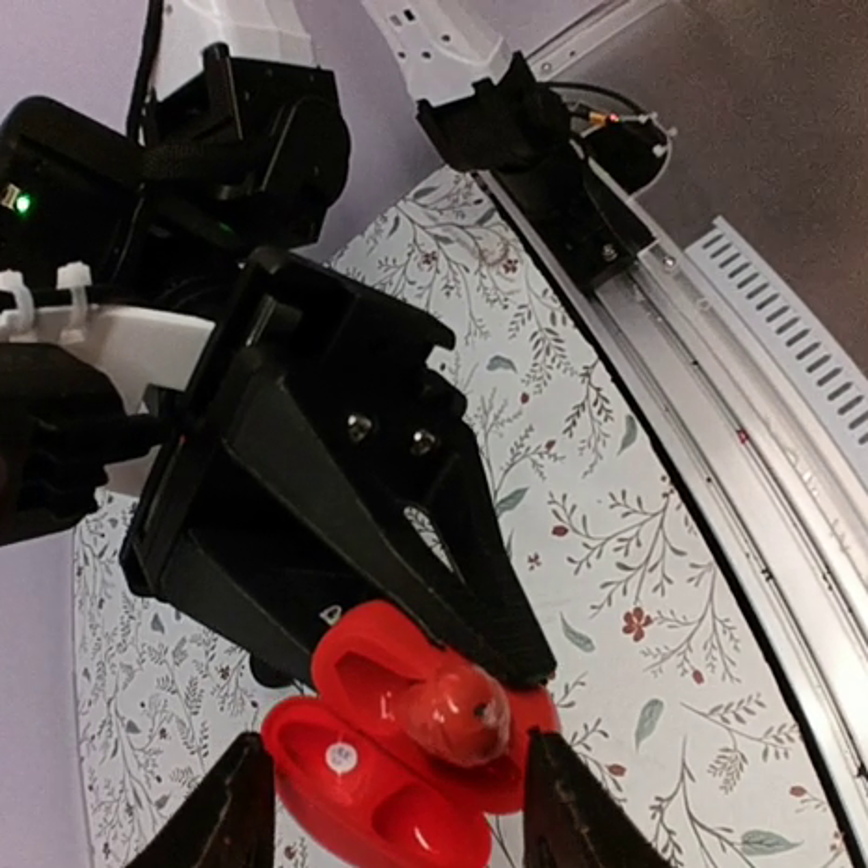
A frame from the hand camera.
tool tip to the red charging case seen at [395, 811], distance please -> 14 millimeters
